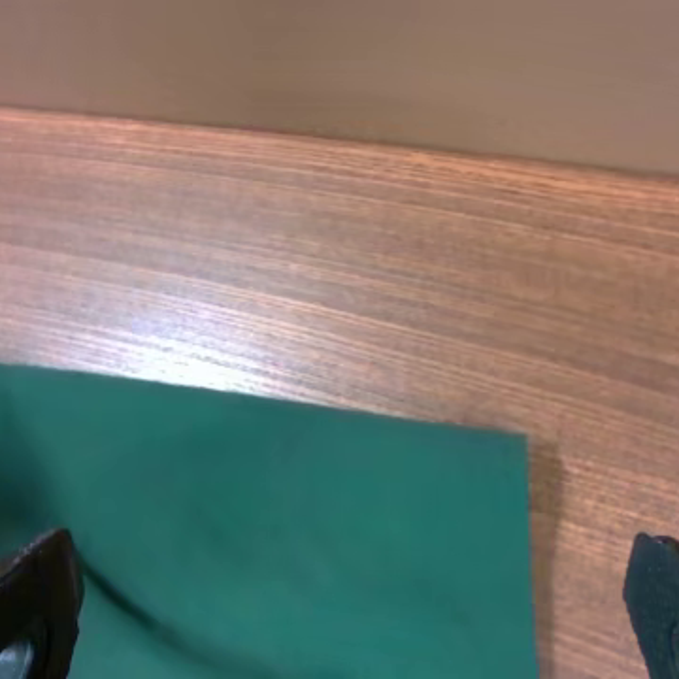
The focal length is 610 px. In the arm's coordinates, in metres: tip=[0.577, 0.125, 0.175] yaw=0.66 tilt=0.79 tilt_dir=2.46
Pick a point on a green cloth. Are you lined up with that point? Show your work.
Green cloth: pixel (300, 534)
Where the gripper would land if lowered vertically: (461, 554)
Error right in the picture: about -0.073 m
Error up in the picture: about 0.009 m
Picture right, in the arm's axes = (cos(yaw), sin(yaw)) = (cos(0.66), sin(0.66)) = (0.790, 0.613)
Picture up, in the arm's axes = (-sin(yaw), cos(yaw)) = (-0.613, 0.790)
Move = error right * picture right + error up * picture up = -0.073 * (0.790, 0.613) + 0.009 * (-0.613, 0.790) = (-0.063, -0.038) m
New position = tip + move = (0.577, 0.125) + (-0.063, -0.038) = (0.514, 0.087) m
Length of the move = sqrt((-0.063)^2 + (-0.038)^2) = 0.074 m
Lined up (within 0.02 m)? 0.074 >= 0.02, so no
